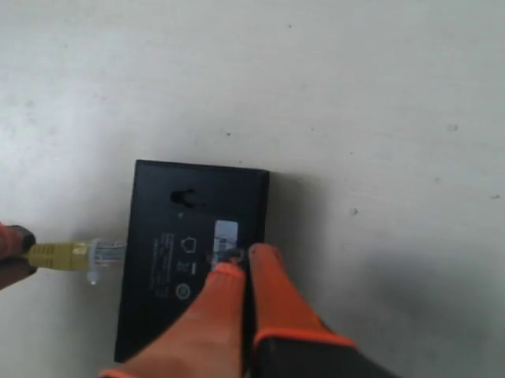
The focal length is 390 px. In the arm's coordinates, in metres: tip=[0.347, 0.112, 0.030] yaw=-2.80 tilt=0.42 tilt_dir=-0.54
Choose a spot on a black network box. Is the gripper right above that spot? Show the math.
Black network box: at (193, 212)
Where the gripper would land: (278, 243)
Error right in the image ~ -0.028 m
Error up in the image ~ 0.015 m
Image right, in the arm's axes = (cos(yaw), sin(yaw)) = (cos(-2.80), sin(-2.80)) = (-0.942, -0.335)
Image up, in the arm's axes = (-sin(yaw), cos(yaw)) = (0.335, -0.942)
Move = error right * image right + error up * image up = -0.028 * (-0.942, -0.335) + 0.015 * (0.335, -0.942) = (0.031, -0.005) m
New position = tip + move = (0.347, 0.112) + (0.031, -0.005) = (0.378, 0.107) m
Length of the move = sqrt(0.031**2 + (-0.005)**2) = 0.031 m
Lined up (within 0.02 m)? 0.031 >= 0.02, so no
